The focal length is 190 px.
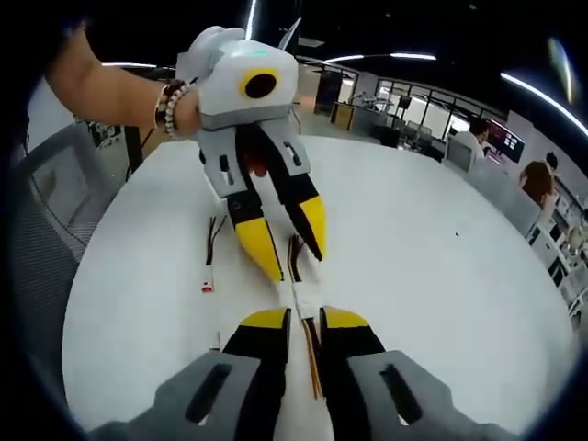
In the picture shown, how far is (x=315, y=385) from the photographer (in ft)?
0.321

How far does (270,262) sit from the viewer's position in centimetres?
13.0

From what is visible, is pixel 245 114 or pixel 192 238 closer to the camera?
pixel 245 114

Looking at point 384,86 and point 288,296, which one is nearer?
point 288,296

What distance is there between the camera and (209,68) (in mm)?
87

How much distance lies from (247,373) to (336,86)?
6039 millimetres

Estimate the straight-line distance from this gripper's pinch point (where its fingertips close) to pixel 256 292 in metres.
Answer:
0.056

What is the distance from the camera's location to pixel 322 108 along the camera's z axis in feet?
15.926

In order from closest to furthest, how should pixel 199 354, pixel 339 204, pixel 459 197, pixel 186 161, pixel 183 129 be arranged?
pixel 199 354, pixel 183 129, pixel 339 204, pixel 186 161, pixel 459 197

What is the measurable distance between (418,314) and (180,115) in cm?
30.0

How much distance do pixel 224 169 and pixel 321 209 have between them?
0.263 feet

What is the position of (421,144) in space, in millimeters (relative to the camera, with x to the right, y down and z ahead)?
(2872, -1841, 3688)

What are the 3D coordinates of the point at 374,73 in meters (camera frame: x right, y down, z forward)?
(2.251, -4.526, 4.298)

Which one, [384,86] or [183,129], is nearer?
[183,129]

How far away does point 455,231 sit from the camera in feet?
0.928

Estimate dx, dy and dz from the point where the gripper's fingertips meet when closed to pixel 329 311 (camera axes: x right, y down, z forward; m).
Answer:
(0.004, -0.006, -0.030)

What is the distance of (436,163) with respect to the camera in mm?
779

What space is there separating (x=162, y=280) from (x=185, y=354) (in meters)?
0.074

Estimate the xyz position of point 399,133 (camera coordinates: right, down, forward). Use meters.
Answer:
(2.256, -2.023, 3.683)

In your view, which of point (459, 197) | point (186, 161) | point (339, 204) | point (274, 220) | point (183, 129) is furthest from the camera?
point (459, 197)

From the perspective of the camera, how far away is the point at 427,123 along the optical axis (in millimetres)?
3934

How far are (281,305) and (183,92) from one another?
0.716 feet

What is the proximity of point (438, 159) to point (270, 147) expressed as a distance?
14.659 ft

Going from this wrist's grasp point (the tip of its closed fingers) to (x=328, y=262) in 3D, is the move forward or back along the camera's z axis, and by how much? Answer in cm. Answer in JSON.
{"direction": "forward", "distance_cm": 6.5}

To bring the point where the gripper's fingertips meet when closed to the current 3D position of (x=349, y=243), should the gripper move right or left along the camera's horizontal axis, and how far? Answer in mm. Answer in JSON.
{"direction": "right", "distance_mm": 46}

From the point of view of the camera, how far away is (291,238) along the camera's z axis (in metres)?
0.210

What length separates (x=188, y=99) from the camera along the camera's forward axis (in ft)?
0.419
